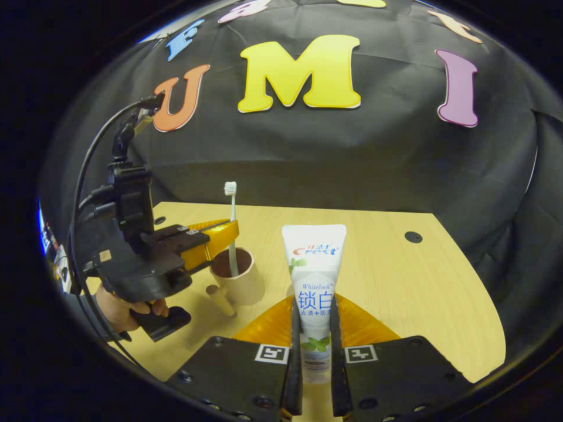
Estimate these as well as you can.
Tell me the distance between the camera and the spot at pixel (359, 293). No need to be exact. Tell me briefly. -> Estimated at 33 centimetres.
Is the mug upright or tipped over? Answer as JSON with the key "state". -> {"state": "upright"}
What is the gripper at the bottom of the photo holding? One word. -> Toothpaste
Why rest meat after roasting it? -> So it keeps its juices
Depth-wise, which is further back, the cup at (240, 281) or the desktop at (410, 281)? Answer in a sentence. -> The desktop is the farther one.
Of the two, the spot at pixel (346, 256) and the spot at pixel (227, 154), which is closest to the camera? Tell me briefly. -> The spot at pixel (346, 256), by the look of it.
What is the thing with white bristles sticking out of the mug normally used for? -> Brushing teeth
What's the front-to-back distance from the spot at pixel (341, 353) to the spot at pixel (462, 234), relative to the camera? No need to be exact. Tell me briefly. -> Approximately 42 centimetres.
